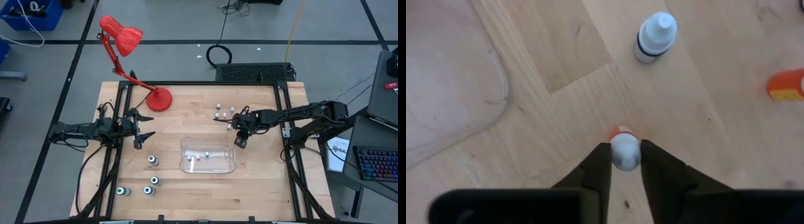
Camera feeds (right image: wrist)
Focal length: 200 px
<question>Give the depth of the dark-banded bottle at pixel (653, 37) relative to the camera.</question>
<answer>9.0 cm</answer>
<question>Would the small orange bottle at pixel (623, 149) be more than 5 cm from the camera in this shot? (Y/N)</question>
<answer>Y</answer>
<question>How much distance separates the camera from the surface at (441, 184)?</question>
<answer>14.3 cm</answer>
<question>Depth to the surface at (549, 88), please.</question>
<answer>13.4 cm</answer>
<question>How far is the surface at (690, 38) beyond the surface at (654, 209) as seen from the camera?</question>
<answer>4.4 cm</answer>
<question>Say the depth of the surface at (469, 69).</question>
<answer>13.8 cm</answer>
